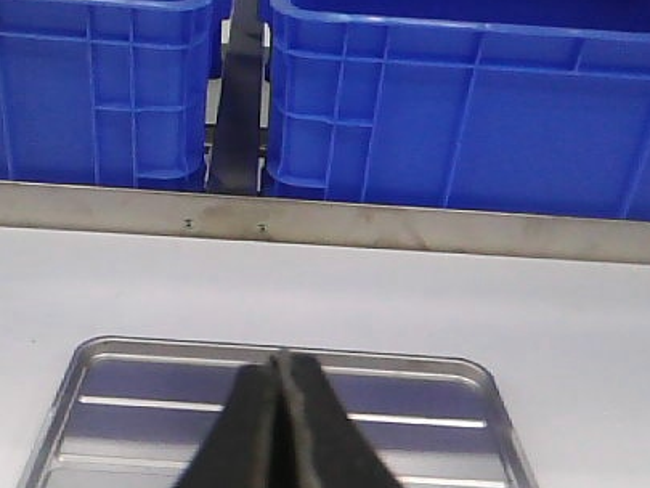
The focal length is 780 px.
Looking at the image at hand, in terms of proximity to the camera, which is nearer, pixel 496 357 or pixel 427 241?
pixel 496 357

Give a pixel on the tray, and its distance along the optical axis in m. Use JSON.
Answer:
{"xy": [119, 479], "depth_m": 0.354}

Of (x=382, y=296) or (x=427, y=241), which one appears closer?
(x=382, y=296)

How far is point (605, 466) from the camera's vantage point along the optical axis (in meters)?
0.401

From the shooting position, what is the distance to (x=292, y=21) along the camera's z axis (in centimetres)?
49.0

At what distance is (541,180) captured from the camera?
55.3 centimetres

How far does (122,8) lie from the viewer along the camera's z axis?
1.568ft

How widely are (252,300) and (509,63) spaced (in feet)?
0.731

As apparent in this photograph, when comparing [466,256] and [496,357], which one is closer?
[496,357]

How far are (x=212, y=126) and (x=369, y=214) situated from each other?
156mm

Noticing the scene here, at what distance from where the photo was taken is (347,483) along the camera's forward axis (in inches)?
3.21

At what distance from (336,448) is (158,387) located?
33.3cm

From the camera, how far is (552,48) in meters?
0.504

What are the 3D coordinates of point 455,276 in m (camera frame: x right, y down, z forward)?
(0.088, 0.022, 0.540)

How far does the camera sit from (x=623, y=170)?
55.1cm

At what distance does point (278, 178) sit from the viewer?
54.5cm

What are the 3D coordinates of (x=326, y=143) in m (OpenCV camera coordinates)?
(0.001, -0.068, 0.532)

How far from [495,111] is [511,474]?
243 mm
